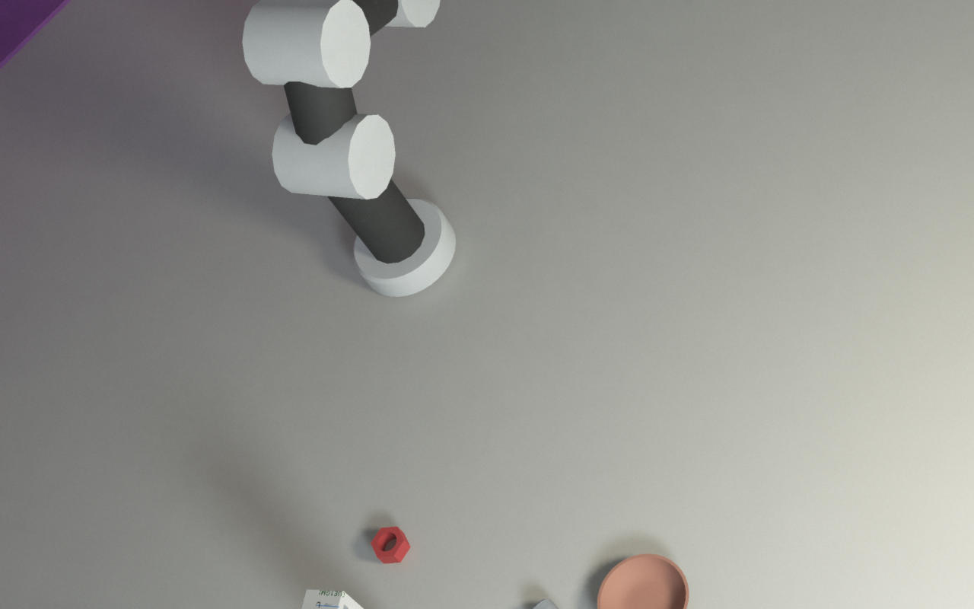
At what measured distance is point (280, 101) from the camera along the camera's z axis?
210.1 centimetres

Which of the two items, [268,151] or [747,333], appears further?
[268,151]

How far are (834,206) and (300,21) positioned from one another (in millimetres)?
568

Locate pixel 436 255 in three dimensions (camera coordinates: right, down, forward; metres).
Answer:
(-0.055, -0.054, 1.829)

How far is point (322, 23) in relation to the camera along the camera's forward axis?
1615 millimetres

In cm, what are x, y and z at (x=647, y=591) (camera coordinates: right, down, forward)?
(14.9, 26.6, 155.4)

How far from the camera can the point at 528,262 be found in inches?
71.52

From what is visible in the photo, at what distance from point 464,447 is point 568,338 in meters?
0.16

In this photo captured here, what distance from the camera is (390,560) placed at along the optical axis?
1675 millimetres

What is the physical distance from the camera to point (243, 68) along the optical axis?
85.04 inches

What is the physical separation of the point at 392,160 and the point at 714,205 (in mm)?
341

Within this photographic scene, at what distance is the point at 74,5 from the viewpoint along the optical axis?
2367 mm

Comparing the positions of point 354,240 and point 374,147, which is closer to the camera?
point 374,147

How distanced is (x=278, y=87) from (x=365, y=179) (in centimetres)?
45.7

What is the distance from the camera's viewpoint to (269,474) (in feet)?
5.90

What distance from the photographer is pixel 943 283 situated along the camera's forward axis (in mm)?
1611
